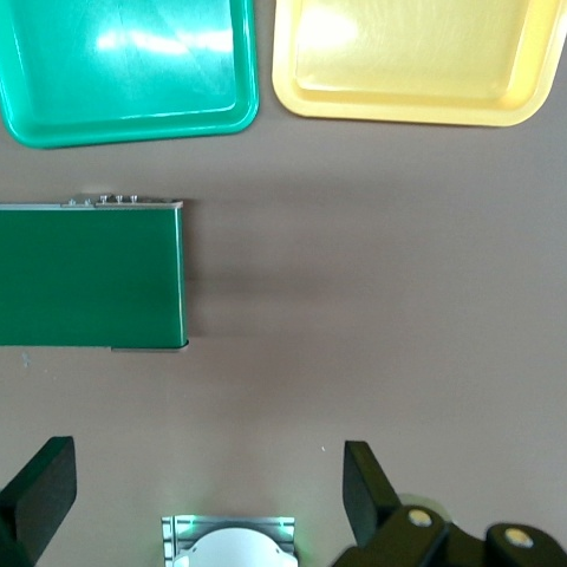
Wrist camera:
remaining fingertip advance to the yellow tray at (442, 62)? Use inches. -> 12.1 in.
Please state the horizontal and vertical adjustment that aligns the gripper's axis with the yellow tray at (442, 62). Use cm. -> 20.8 cm to the right, 24.4 cm up.
